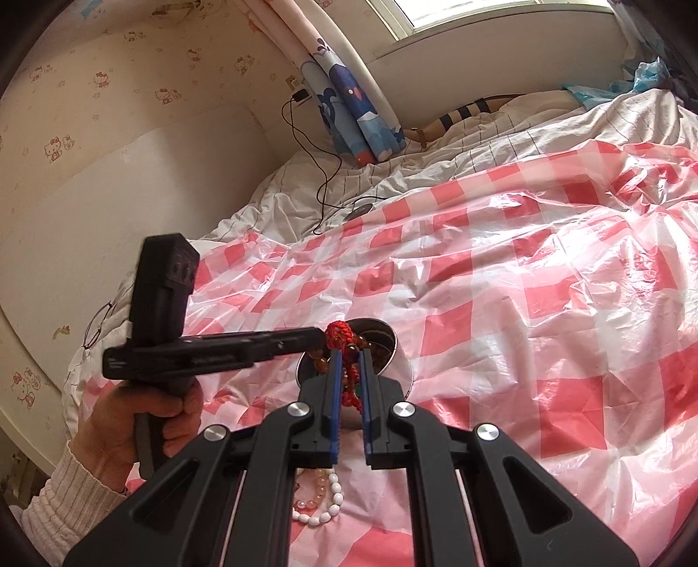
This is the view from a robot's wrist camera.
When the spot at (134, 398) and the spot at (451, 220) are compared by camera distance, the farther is the spot at (451, 220).
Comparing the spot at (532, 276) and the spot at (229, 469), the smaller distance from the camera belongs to the spot at (229, 469).
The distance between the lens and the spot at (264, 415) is 27.9 cm.
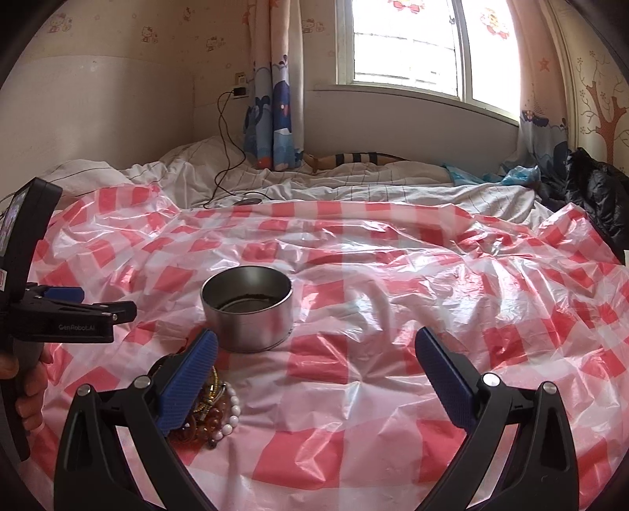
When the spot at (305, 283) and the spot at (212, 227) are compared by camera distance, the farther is the spot at (212, 227).
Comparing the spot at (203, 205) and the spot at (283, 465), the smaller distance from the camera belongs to the spot at (283, 465).
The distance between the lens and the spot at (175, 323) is 24.5 cm.
